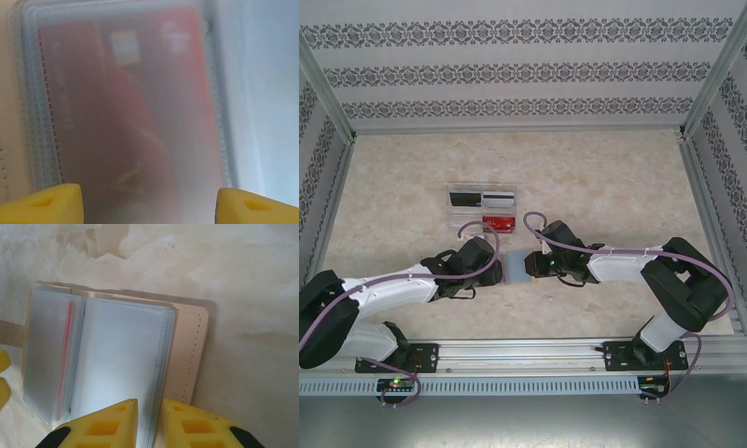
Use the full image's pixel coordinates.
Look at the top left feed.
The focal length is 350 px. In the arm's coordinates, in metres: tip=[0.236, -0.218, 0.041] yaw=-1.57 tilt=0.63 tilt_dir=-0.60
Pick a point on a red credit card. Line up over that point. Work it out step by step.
Red credit card: pixel (127, 118)
Going straight down, the gripper lands at: (124, 183)
Gap right in the image ≈ 0.000 m
Gap up in the image ≈ 0.021 m
Image right, in the arm's axes = (cos(yaw), sin(yaw)) = (cos(-1.57), sin(-1.57)) = (0.001, -1.000)
Image up, in the arm's axes = (-sin(yaw), cos(yaw)) = (1.000, 0.001)
Move = gap right · image right + gap up · image up = 0.000 · (0.001, -1.000) + 0.021 · (1.000, 0.001) = (0.021, 0.000) m
New position = tip + move = (0.236, -0.218) + (0.021, 0.000) = (0.257, -0.218) m
Length of the move = √(0.021² + 0.000²) = 0.021 m
Lined up to begin with (within 0.02 m)? 0.021 ≥ 0.02, so no
